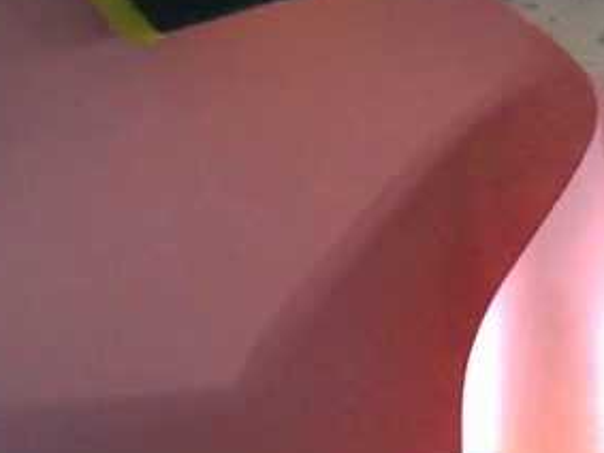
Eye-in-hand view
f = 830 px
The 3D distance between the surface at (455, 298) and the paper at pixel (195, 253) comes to 4 centimetres.
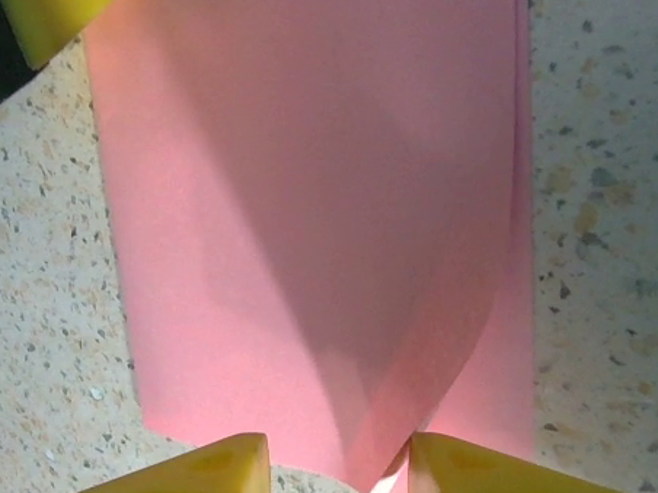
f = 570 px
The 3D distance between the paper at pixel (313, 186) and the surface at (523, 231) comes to 4 centimetres.
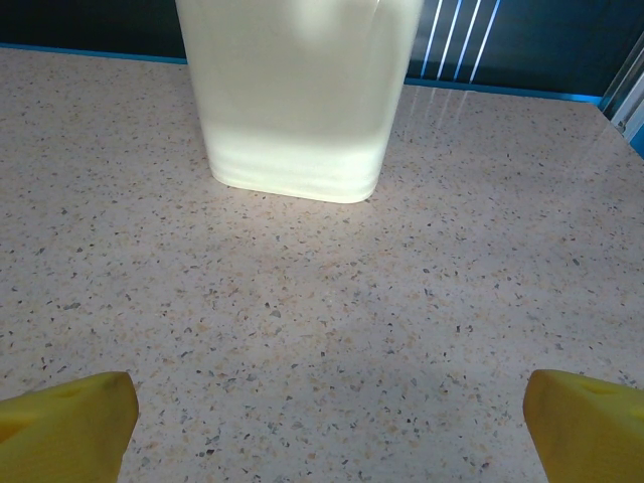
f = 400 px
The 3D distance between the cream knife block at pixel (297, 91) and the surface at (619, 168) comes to 28 centimetres.
